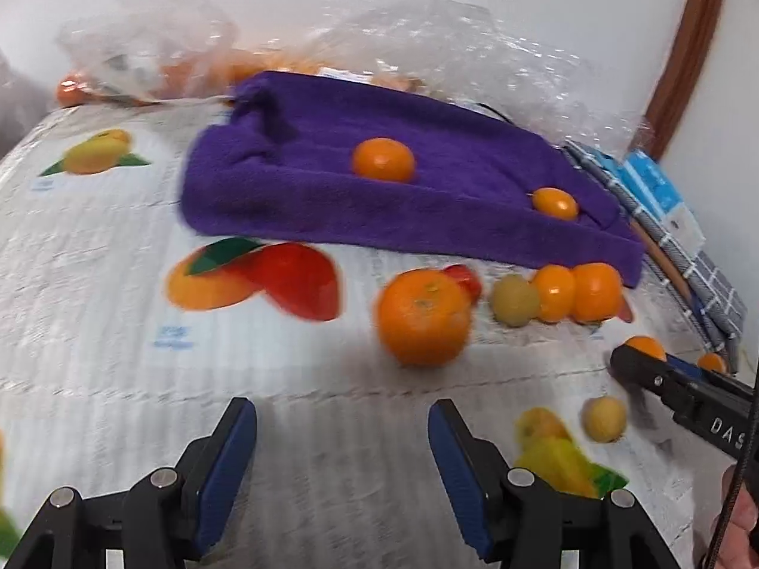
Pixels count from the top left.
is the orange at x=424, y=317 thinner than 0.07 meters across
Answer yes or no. Yes
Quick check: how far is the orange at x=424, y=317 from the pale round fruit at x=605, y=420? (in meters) 0.108 meters
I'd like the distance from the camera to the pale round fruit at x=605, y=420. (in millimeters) 138 millimeters
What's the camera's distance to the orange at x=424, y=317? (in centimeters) 13.4 centimeters
